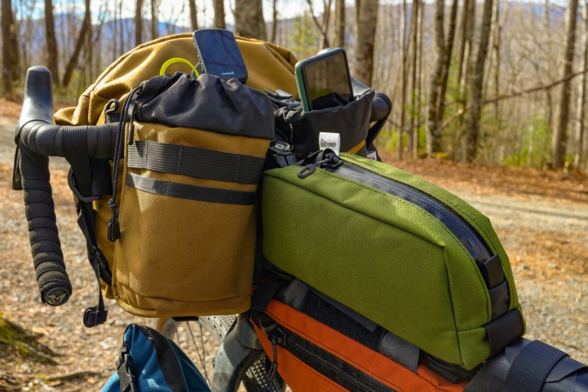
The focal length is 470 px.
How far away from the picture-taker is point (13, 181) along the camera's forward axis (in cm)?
158

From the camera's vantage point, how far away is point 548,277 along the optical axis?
4719mm

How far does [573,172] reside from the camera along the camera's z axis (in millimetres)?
11344

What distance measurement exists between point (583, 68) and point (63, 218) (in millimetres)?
15058

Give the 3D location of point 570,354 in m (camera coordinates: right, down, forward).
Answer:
(1.98, 1.13, 3.38)

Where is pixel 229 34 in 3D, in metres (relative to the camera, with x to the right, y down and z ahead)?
(-0.23, -0.59, 1.72)

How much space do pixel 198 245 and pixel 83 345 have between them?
2.42 m

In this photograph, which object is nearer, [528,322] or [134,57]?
[134,57]

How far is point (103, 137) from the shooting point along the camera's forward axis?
1322 millimetres

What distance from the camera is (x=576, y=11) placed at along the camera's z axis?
38.2 ft

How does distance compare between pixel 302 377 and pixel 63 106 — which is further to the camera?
pixel 63 106

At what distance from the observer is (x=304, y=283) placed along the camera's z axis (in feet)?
4.40

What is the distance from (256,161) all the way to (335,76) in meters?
0.49

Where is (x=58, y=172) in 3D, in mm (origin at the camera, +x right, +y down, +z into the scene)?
(-4041, -408, 8109)

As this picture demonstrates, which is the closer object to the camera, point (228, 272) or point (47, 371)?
point (228, 272)

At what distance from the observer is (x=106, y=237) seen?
1.48 meters

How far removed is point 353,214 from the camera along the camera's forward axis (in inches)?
42.6

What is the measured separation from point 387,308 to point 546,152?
21124 millimetres

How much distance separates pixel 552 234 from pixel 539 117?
2489 centimetres

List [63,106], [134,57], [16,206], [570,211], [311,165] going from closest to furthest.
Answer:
[311,165], [134,57], [16,206], [570,211], [63,106]

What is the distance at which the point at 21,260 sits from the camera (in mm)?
4289

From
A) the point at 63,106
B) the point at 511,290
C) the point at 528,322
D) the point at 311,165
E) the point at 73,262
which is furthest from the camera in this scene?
the point at 63,106

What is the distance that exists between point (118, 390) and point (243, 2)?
19.5 ft
